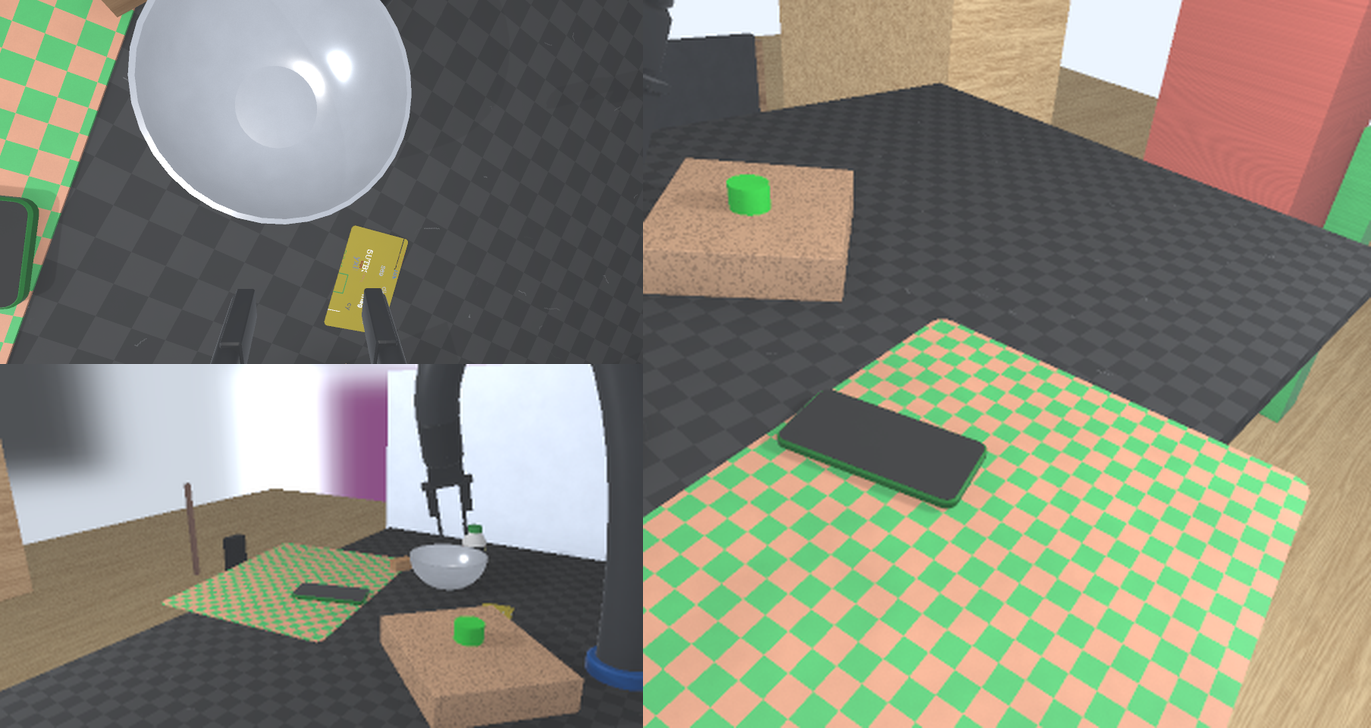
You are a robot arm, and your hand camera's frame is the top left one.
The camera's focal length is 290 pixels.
**How far away from the viewer does the bowl located at (271, 101) sit?**
21.4 cm

**How far does the camera sit from point (180, 334)?**
21.2 cm

**Need depth of point (319, 151) from the camera.**
21.9 cm

**From where this photo was taken, how far away is point (423, 106)?**
24.7 cm

**Is the card located at (363, 271) more distant from the camera than 10 cm? Yes or no?**
yes

**How far from the camera would you say point (527, 199) is?**
27.8 cm

